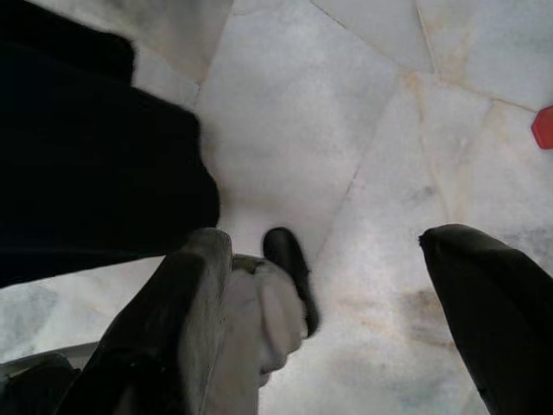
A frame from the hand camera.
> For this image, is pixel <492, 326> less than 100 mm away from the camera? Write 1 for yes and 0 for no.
1
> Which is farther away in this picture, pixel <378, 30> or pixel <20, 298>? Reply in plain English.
Comparing pixel <20, 298> and pixel <378, 30>, the more distant object is pixel <20, 298>.
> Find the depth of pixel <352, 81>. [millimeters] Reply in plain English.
The estimated depth of pixel <352, 81> from the camera is 597 mm.
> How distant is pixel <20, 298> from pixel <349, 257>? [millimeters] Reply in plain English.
The vector from pixel <349, 257> to pixel <20, 298> has a length of 745 mm.
